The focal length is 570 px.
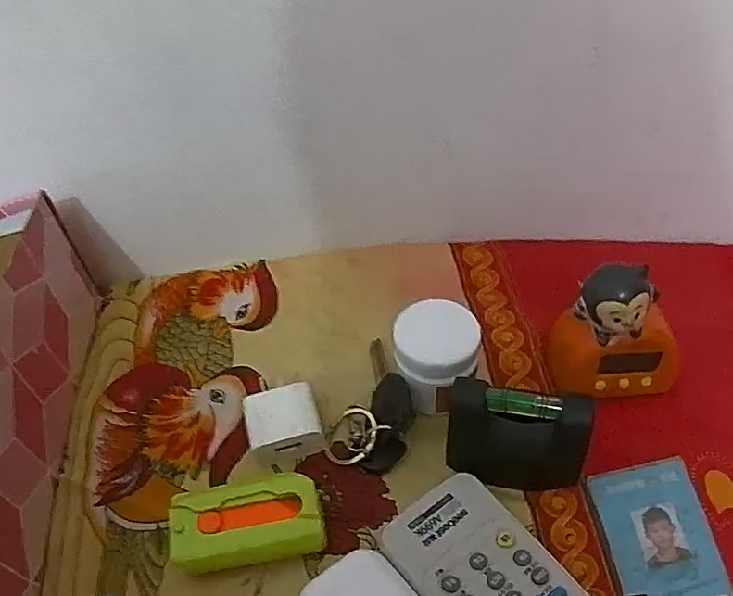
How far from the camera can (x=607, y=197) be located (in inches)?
13.85

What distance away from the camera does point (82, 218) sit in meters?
0.352

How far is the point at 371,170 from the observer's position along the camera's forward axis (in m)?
0.336

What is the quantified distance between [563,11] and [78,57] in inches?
10.01

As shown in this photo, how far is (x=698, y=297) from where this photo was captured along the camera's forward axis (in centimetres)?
34.9

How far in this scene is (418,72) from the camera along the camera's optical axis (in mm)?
290

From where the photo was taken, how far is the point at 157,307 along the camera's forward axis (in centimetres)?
37.3

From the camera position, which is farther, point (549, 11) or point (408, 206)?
point (408, 206)

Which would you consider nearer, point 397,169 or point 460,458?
point 460,458

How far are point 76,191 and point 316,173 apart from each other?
155mm

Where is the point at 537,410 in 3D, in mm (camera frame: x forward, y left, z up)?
(244, -77, -48)

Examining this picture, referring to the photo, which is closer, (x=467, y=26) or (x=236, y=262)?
(x=467, y=26)

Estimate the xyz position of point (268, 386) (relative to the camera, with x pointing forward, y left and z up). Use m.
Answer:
(0.328, 0.057, -0.051)

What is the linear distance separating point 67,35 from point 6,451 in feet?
0.724

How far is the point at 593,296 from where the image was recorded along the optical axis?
0.259 metres

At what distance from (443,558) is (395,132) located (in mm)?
226

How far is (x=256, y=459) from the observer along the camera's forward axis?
29.6cm

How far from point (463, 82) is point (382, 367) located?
16.8 centimetres

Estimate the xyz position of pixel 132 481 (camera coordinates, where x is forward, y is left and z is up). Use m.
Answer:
(0.291, 0.134, -0.098)

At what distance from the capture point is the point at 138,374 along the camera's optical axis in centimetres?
34.2

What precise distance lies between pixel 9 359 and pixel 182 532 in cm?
13.2
